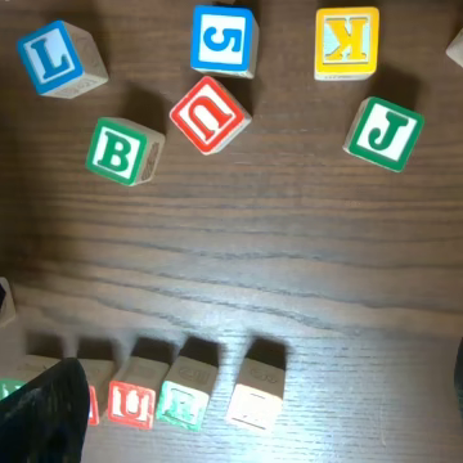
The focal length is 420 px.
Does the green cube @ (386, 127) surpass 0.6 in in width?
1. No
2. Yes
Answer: 2
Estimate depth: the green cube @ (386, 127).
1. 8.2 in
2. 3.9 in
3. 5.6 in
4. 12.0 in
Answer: 1
